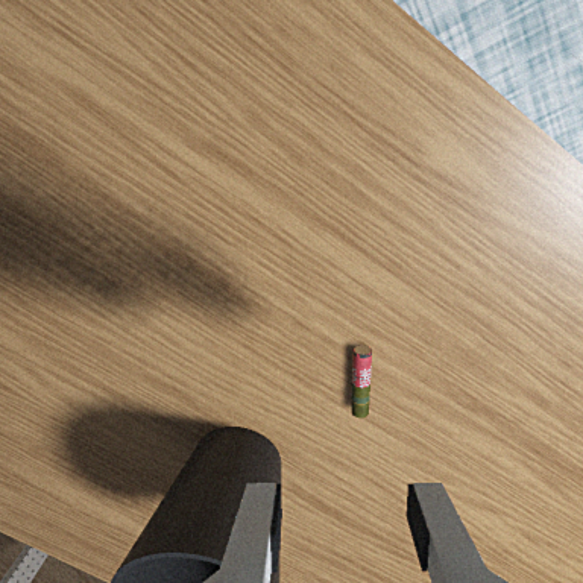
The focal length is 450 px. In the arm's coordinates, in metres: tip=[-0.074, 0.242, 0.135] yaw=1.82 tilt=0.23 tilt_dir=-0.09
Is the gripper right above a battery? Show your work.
Battery: at (362, 381)
Where the gripper would land: (347, 329)
Offset right in the picture ≈ 0.010 m
Offset up in the picture ≈ -0.027 m
Picture right, in the arm's axes = (cos(yaw), sin(yaw)) = (cos(1.82), sin(1.82)) = (-0.247, 0.969)
Picture up, in the arm's axes = (-sin(yaw), cos(yaw)) = (-0.969, -0.247)
Move = offset right × picture right + offset up × picture up = 0.010 × (-0.247, 0.969) + (-0.027) × (-0.969, -0.247) = (0.024, 0.016) m
Target = tip + move = (-0.074, 0.242) + (0.024, 0.016) = (-0.050, 0.258) m
Length of the move = √(0.024² + 0.016²) = 0.029 m
Lined up (within 0.02 m)? 0.029 ≥ 0.02, so no
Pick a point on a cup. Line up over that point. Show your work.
Cup: at (202, 510)
Where the gripper would land: (347, 329)
Offset right in the picture ≈ -0.068 m
Offset up in the picture ≈ -0.064 m
Picture right, in the arm's axes = (cos(yaw), sin(yaw)) = (cos(1.82), sin(1.82)) = (-0.247, 0.969)
Picture up, in the arm's axes = (-sin(yaw), cos(yaw)) = (-0.969, -0.247)
Move = offset right × picture right + offset up × picture up = -0.068 × (-0.247, 0.969) + (-0.064) × (-0.969, -0.247) = (0.079, -0.050) m
Target = tip + move = (-0.074, 0.242) + (0.079, -0.050) = (0.005, 0.192) m
Length of the move = √(0.079² + (-0.050)²) = 0.093 m
Lined up before moving (within 0.02 m)? 0.093 ≥ 0.02, so no
